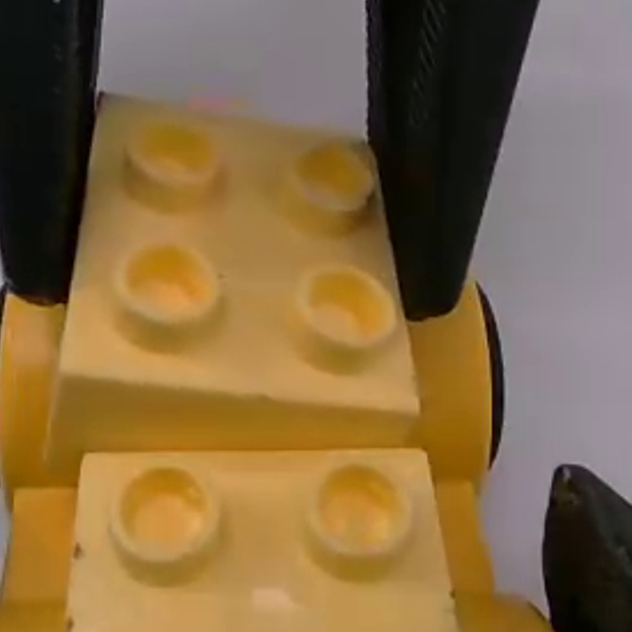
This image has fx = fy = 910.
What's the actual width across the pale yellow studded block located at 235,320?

32 millimeters

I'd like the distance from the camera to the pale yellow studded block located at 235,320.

87 millimeters

